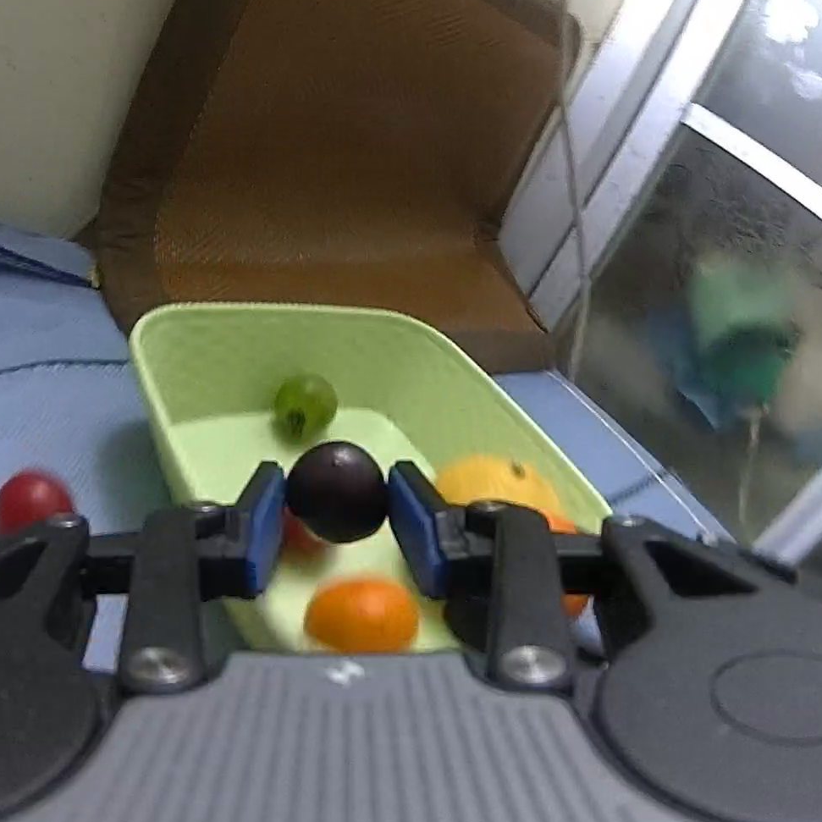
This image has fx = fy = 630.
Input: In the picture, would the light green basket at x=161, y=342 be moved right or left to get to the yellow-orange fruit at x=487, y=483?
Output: right
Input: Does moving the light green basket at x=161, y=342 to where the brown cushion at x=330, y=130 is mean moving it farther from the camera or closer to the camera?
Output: farther
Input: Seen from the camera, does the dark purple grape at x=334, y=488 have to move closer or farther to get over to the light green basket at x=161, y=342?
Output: farther
